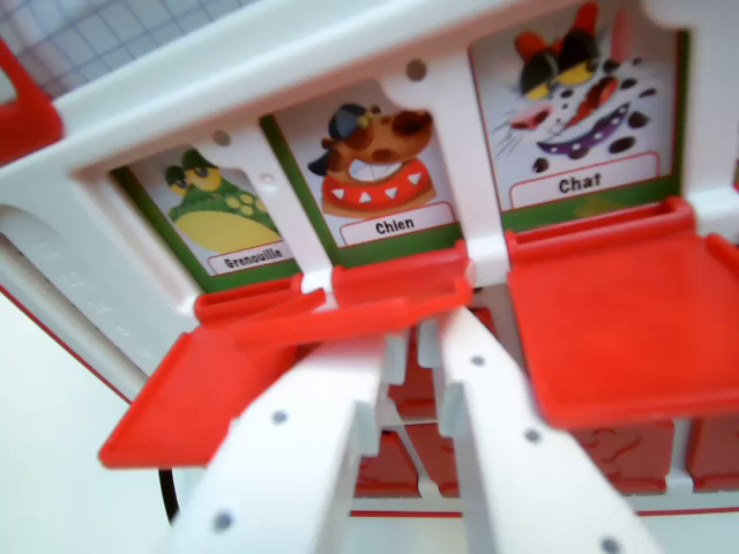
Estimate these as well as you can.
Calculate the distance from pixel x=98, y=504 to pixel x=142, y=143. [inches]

7.4 inches

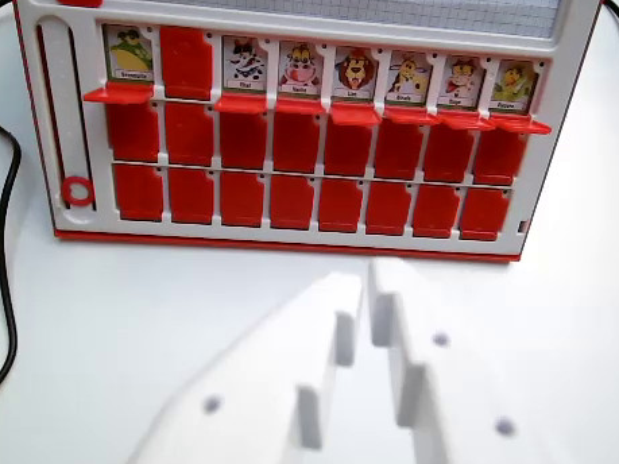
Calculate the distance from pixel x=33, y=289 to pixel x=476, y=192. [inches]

11.0 inches

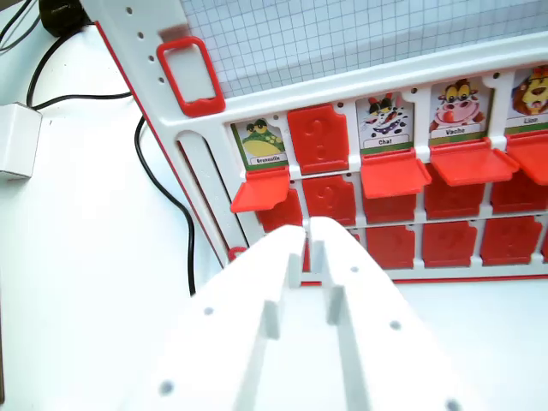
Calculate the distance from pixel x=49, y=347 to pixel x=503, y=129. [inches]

14.1 inches

